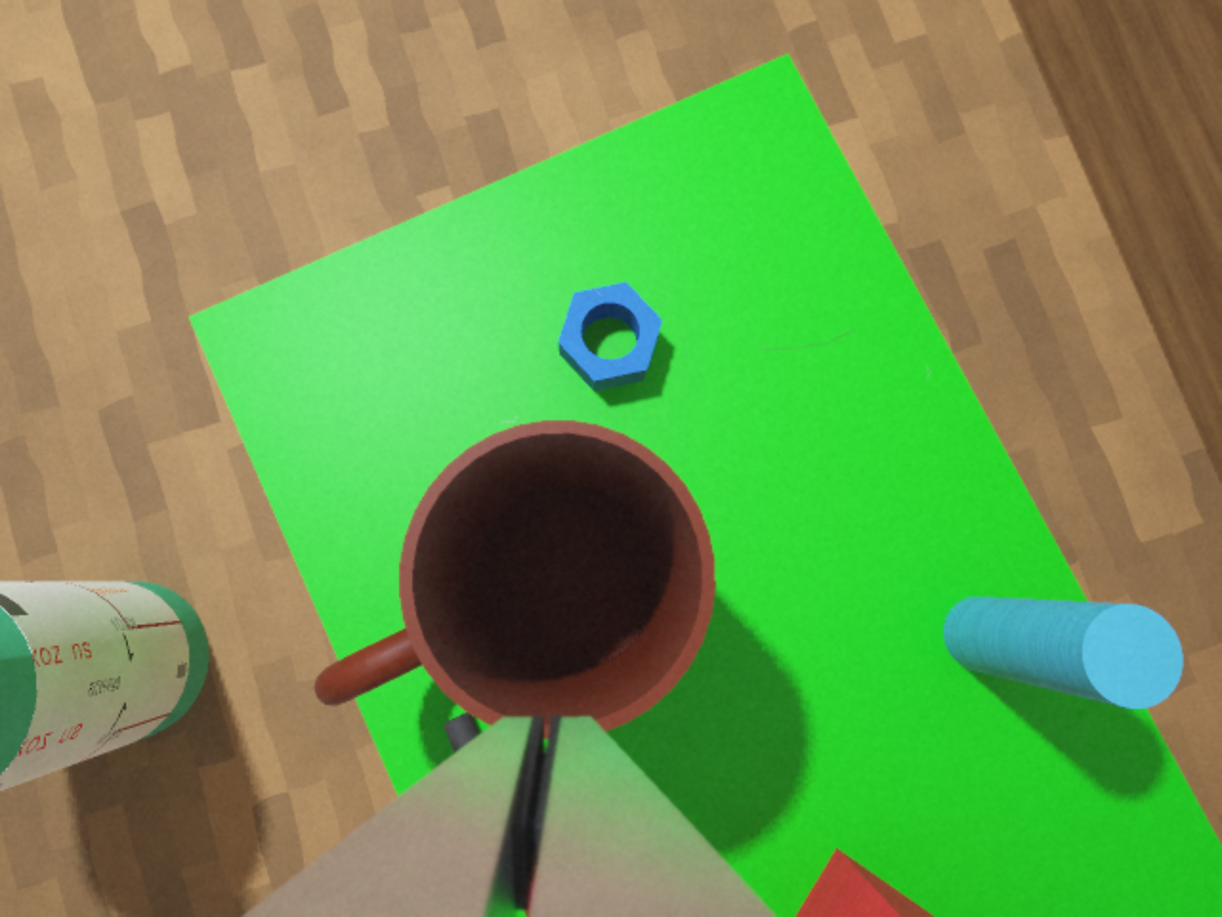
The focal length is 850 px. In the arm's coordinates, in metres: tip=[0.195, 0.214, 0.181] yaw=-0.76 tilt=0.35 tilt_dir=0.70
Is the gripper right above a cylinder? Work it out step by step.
Cylinder: pixel (1068, 646)
Spot straight below the gripper: (570, 646)
Error right in the image ~ 0.131 m
Error up in the image ~ 0.004 m
Image right, in the arm's axes = (cos(yaw), sin(yaw)) = (cos(-0.76), sin(-0.76)) = (0.725, -0.689)
Image up, in the arm's axes = (-sin(yaw), cos(yaw)) = (0.689, 0.725)
Move = error right * image right + error up * image up = 0.131 * (0.725, -0.689) + 0.004 * (0.689, 0.725) = (0.098, -0.087) m
Goal = tip + move = (0.195, 0.214) + (0.098, -0.087) = (0.293, 0.127) m
Length of the move = sqrt(0.098**2 + (-0.087)**2) = 0.131 m
Lined up (within 0.02 m)? 0.131 >= 0.02, so no
